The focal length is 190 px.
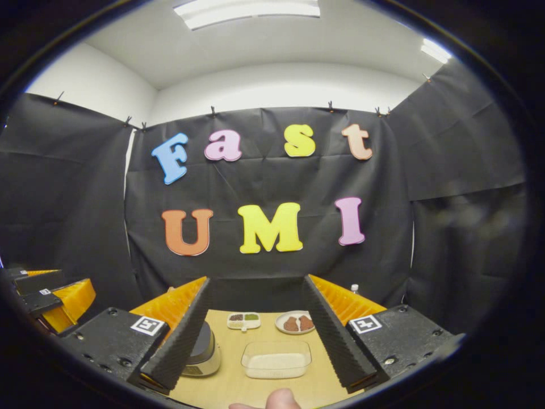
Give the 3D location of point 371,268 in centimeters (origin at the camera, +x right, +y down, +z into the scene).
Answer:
(62.3, 43.7, 94.5)

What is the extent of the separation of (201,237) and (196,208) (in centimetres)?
19.2

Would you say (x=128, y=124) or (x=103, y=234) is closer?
(x=103, y=234)

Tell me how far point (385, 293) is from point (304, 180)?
0.999 metres

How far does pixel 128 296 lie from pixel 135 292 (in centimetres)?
7.8

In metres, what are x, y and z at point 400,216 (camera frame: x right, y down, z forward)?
(0.834, 0.082, 0.966)

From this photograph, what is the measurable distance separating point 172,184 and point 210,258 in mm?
563

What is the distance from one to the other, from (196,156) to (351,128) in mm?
1065

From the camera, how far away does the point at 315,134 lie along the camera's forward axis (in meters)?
1.093

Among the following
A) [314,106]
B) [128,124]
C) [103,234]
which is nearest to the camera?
[103,234]

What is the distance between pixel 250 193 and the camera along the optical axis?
1.044m

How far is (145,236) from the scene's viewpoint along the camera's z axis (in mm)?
919

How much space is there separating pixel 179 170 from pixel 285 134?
0.710 meters

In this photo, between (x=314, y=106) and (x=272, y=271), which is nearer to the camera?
(x=272, y=271)

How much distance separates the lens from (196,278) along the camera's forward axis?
93.7 centimetres

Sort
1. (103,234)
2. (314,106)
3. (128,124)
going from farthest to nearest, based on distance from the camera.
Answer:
(314,106) → (128,124) → (103,234)

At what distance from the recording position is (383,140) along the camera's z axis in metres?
1.075

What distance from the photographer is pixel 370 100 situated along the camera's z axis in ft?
4.576

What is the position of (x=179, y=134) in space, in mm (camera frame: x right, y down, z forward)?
(-600, -527, 1008)

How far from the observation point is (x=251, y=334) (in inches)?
24.31

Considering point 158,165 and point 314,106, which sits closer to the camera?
point 158,165

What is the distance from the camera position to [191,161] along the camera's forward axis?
1.020m

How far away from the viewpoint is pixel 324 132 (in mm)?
1104
